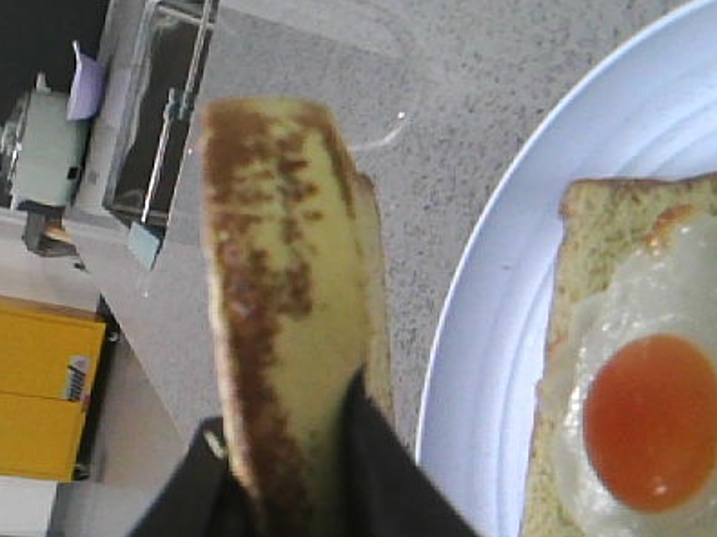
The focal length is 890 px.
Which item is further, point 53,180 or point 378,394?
point 53,180

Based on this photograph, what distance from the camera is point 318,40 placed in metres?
0.582

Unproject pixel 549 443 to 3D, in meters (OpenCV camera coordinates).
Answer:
(0.050, 0.046, 0.246)

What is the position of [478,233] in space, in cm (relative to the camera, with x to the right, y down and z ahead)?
(3.9, -1.2, 29.4)

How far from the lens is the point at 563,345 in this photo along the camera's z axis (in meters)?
0.244

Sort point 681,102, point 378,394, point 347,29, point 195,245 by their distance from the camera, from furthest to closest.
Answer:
point 195,245
point 347,29
point 681,102
point 378,394

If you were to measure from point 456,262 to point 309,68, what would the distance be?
267mm

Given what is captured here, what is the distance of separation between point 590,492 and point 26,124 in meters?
1.772

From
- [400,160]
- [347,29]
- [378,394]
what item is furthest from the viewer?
[347,29]

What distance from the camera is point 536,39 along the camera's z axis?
34.5cm

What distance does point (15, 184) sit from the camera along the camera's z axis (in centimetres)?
182.7

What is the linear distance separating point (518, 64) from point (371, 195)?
0.239 m

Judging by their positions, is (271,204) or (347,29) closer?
(271,204)

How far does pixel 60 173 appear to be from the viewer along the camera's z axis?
1.839 metres

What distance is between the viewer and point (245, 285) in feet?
0.332

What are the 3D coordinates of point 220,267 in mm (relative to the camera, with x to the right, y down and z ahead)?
(-16, 0, 102)

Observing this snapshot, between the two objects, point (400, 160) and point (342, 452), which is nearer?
point (342, 452)

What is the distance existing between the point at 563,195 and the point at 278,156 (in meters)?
0.184

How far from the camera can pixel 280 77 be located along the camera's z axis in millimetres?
644

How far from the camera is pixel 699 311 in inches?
7.86

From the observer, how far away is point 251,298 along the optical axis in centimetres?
10.1

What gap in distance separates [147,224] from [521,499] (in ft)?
2.668
